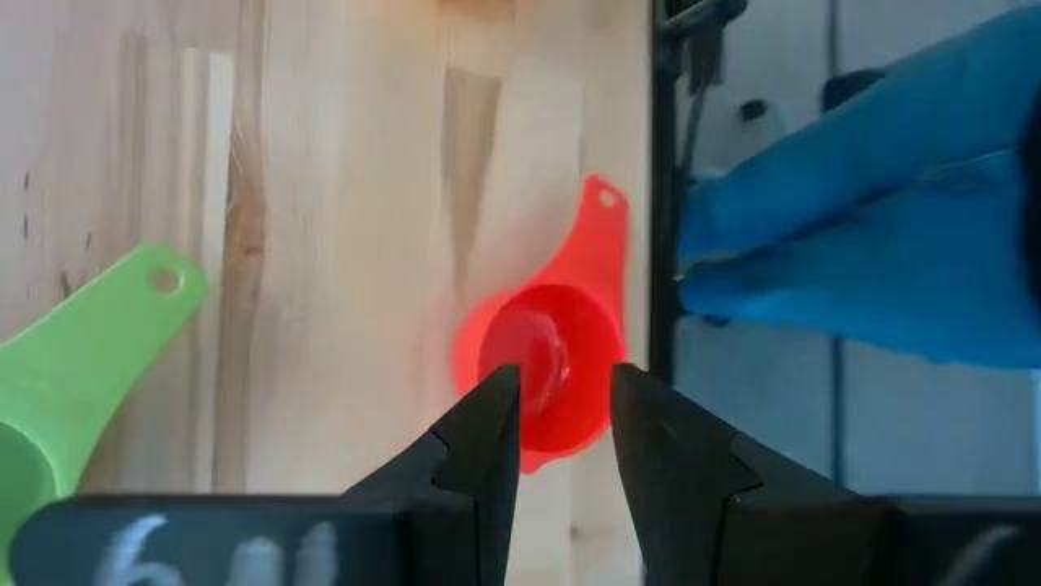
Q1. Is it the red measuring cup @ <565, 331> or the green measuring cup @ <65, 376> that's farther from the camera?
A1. The red measuring cup.

